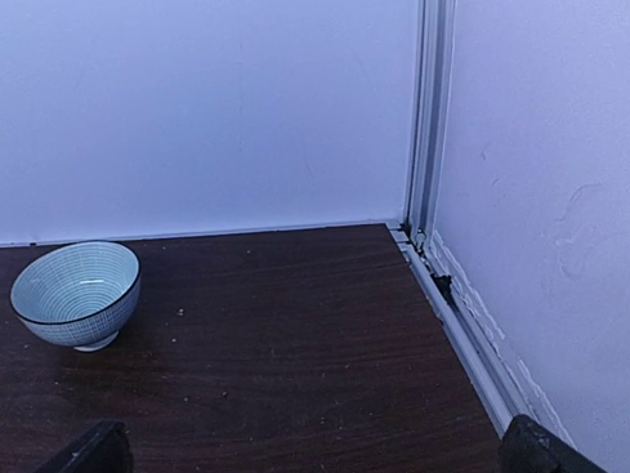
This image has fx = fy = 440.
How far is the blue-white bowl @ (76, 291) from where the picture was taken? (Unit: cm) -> 34.0 centimeters
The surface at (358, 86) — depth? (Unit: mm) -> 447 millimeters
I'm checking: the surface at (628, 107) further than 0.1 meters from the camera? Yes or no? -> yes
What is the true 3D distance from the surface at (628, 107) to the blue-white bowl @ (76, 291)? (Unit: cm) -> 43.0 centimeters
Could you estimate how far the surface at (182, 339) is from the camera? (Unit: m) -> 0.339 meters
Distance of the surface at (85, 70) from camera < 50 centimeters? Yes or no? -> yes
